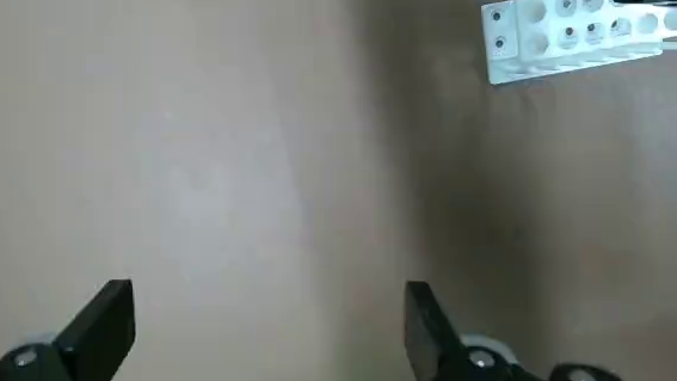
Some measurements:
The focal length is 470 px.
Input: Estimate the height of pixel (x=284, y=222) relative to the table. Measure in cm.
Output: 0.0 cm.
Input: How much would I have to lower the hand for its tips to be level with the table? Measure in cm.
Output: 45.0 cm.
